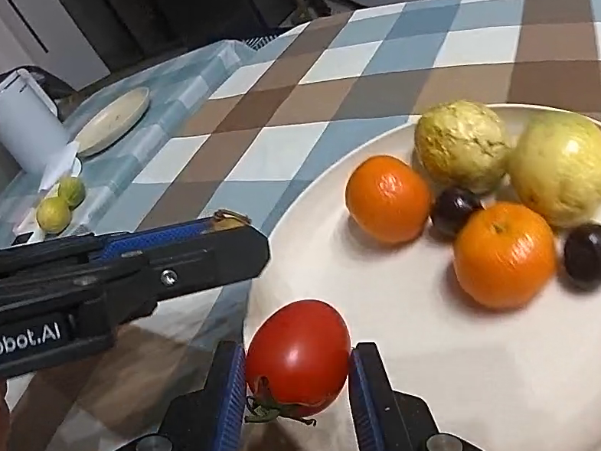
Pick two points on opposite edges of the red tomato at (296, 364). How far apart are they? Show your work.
Physical size: about 3.1 cm
Edges: (279, 403), (324, 303)
Apparent size = sqrt((324 - 279)^2 + (403 - 303)^2) = 110 px
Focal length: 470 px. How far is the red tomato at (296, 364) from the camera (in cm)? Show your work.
Distance = focal length * physical size / apparent size = 470 * 3.1 / 110 = 13.2 cm
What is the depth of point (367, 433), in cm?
9.3
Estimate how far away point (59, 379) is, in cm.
28.4
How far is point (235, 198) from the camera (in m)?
0.332
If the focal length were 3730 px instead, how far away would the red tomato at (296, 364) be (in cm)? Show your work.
Distance = focal length * physical size / apparent size = 3730 * 3.1 / 110 = 105.1 cm
